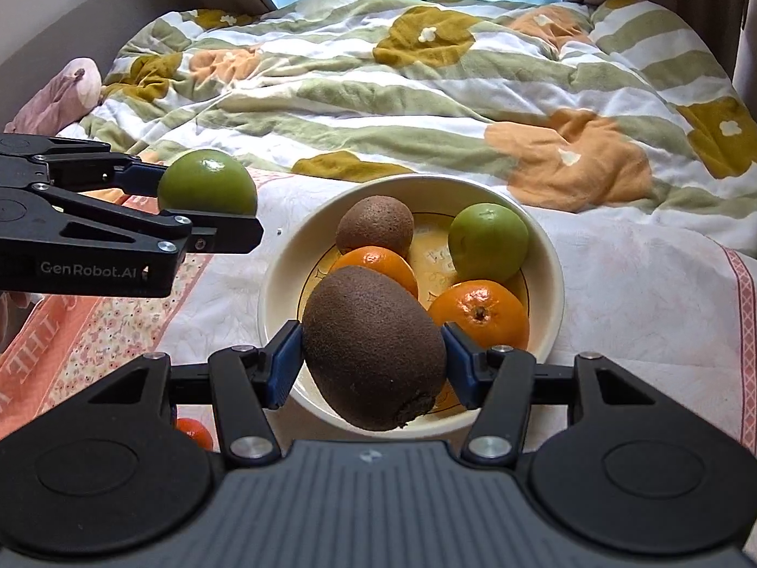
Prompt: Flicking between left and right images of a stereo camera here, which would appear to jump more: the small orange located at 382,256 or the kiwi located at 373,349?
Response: the kiwi

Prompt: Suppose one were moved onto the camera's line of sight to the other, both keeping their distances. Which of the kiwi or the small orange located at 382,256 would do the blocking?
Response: the kiwi

